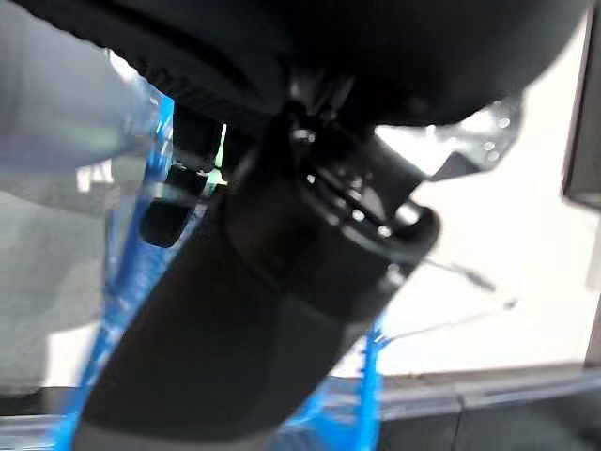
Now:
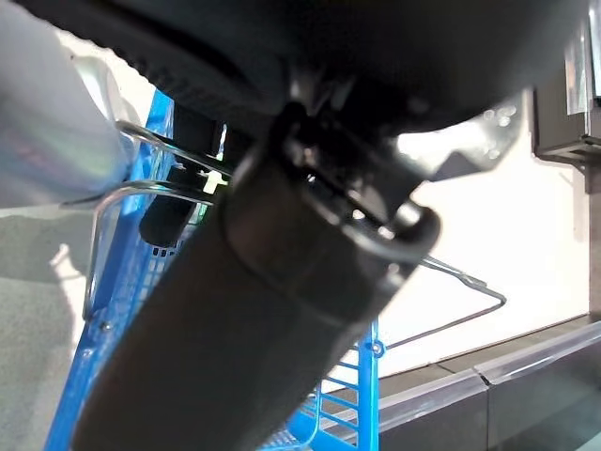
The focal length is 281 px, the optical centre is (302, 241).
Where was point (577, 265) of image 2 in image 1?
[583, 312]
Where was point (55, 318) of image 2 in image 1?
[79, 256]
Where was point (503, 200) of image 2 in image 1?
[521, 233]
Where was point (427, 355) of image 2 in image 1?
[411, 365]
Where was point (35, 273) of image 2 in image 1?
[68, 213]
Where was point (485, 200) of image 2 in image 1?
[503, 229]
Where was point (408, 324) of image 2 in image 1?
[398, 332]
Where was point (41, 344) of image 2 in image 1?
[63, 277]
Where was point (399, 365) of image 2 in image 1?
[383, 370]
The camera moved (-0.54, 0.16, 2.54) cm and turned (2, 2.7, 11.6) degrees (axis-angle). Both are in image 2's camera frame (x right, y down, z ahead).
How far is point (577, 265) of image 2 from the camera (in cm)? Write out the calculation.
In image 1: (583, 312)
Lens distortion: small
With the camera's turn undone = (583, 312) rotated by (-2, -2.7, -11.6) degrees = (568, 264)
Disparity in x = 568 - 577 = -9 px, too small to triangulate
Depth by eye: about 101.7 cm
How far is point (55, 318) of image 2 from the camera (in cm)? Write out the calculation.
In image 1: (79, 256)
Lens distortion: small
With the camera's turn undone = (79, 256) rotated by (-2, -2.7, -11.6) degrees = (64, 315)
Disparity in x = 64 - 55 = 9 px, too small to triangulate
Depth by eye: about 41.7 cm
